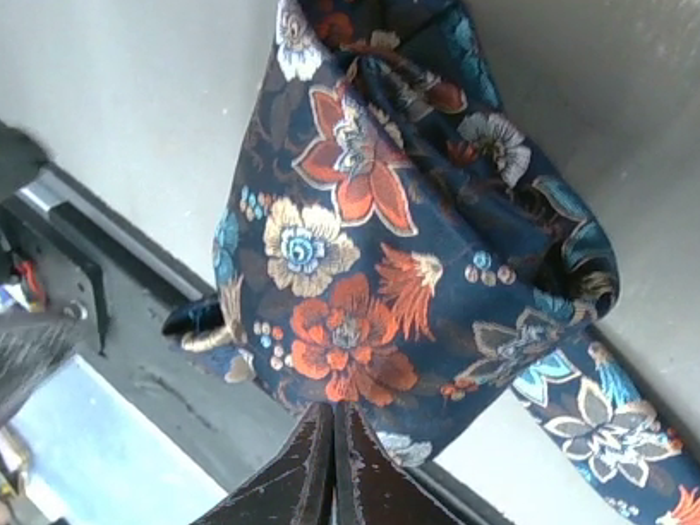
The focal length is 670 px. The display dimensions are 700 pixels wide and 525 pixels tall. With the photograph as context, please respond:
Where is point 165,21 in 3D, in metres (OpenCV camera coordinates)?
(-0.064, -0.083, 0.241)

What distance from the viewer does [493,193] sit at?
13.9 cm

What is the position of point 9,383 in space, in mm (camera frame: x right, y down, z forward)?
(-75, 27, 145)

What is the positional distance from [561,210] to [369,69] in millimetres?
56

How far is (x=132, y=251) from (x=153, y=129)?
0.098 meters

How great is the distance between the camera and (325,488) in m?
0.094

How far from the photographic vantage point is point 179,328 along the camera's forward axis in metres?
0.200

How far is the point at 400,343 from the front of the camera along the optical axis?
0.459 feet

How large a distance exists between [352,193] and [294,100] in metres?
0.026

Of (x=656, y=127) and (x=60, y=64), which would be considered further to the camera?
(x=60, y=64)

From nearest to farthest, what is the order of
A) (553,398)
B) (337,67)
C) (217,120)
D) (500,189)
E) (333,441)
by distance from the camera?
(333,441), (337,67), (500,189), (553,398), (217,120)

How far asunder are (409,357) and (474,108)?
0.069 metres

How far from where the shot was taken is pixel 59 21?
0.936ft

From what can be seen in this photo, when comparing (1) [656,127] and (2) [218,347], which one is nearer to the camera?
(1) [656,127]

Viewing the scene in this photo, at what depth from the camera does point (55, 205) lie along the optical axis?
0.378 metres

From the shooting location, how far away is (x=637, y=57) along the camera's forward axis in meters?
0.147

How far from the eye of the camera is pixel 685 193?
0.500ft

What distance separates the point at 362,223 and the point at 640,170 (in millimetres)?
67

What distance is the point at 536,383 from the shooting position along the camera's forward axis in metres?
0.193

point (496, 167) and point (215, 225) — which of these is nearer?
point (496, 167)

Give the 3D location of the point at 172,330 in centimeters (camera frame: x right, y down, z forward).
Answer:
(-5.3, 2.0, 20.0)

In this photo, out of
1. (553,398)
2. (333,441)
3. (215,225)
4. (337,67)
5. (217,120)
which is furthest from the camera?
(215,225)

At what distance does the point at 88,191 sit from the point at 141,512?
31.2cm
